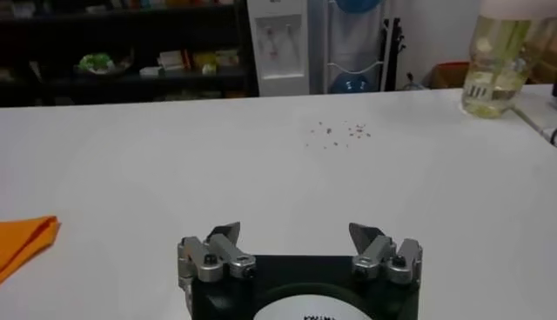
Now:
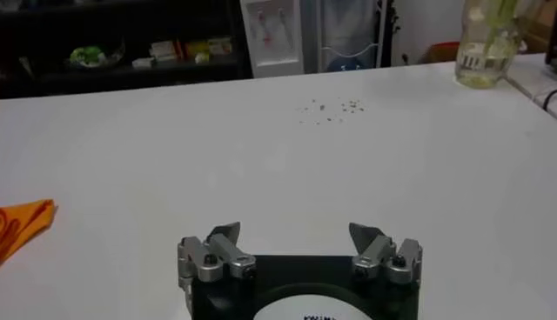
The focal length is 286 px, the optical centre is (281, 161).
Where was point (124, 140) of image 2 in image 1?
[129, 155]
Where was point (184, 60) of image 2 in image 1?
[191, 70]
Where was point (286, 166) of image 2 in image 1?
[291, 191]
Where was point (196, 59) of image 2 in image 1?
[203, 70]
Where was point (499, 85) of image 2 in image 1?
[506, 116]
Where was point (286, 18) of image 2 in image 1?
[294, 34]
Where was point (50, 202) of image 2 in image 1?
[54, 218]
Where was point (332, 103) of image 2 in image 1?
[338, 128]
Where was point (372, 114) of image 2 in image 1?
[379, 139]
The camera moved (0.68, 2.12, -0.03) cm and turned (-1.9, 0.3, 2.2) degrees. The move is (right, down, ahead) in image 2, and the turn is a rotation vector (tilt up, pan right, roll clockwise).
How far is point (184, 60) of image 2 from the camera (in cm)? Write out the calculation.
Match in image 1: (191, 70)
Lens distortion: small
Without the rotation = (191, 70) rotated by (1.9, -0.3, -2.2) degrees = (185, 63)
Shift in y = 63 - 60 = 3 px, too small to triangulate
Depth by eye ~ 183.4 cm
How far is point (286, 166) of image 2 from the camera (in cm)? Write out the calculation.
Match in image 1: (291, 191)
Lens distortion: small
Without the rotation = (291, 191) rotated by (1.9, -0.3, -2.2) degrees = (290, 181)
Shift in y = 181 - 166 = 15 px
Pixels from centre = 181 - 161 = 20 px
Depth = (focal length * move down - pixels from centre * move ahead) / shift = (286 * 2.12 - 20 * (-0.03)) / 15 = (606.32 - (-0.6)) / 15 = 606.92 / 15 = 40.5 cm
